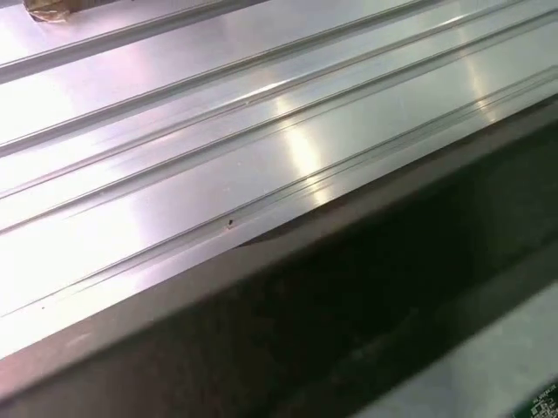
Answer this for the image: pixel x=354, y=61 closer to the camera than pixel x=75, y=86? Return a boolean. False
Tell me by how much pixel x=359, y=166 is farther from the camera than pixel x=103, y=237. In inches, please. 1.1 inches.
What depth would a depth sensor at the camera report for pixel x=225, y=24 in inches? 8.0 inches.
Checking: how far is pixel x=316, y=69 from my camera right now in inches? 8.3 inches.
depth from camera for pixel x=221, y=150
In inches, please. 7.8 inches.
